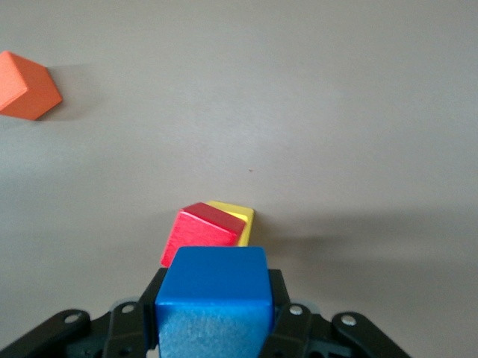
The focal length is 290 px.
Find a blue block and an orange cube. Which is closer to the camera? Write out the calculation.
Blue block: pixel (214, 307), depth ≈ 12.3 cm
Orange cube: pixel (28, 92), depth ≈ 30.6 cm
Depths: 12.3 < 30.6
Closer to the camera: blue block
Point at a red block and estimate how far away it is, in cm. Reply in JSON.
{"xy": [202, 225], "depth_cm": 21.1}
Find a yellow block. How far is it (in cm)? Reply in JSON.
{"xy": [244, 212], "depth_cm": 29.0}
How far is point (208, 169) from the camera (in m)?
0.320
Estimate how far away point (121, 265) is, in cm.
34.1
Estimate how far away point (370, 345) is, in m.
0.093
